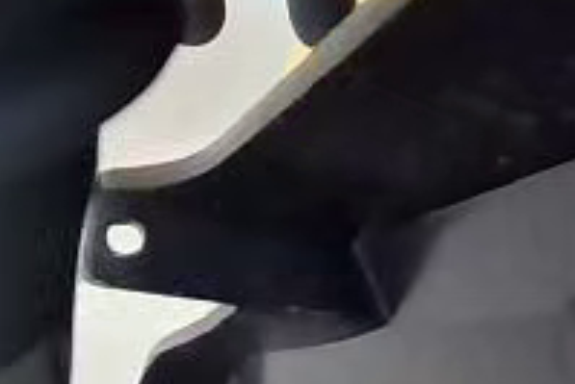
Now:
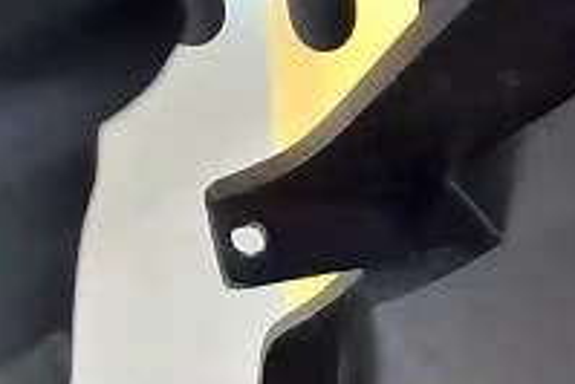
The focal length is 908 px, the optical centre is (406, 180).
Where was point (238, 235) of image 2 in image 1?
[116, 231]
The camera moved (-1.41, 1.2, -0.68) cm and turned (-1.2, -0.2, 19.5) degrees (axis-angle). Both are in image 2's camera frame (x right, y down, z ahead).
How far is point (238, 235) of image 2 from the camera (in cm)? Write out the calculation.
Same point in image 1: (116, 231)
Lens distortion: small
With the camera's turn undone = (116, 231) rotated by (1.2, 0.2, -19.5) degrees = (150, 305)
Disparity in x = 150 - 238 = -88 px
Pixels from centre = 150 - 406 = -256 px
Depth = (focal length × move right - pixels from centre × move ahead) / disparity = (908 × (-1.41) - (-256) × (-0.68)) / (-88) = (-1280.28 - 174.08) / (-88) = -1454.36 / (-88) = 16.5 cm
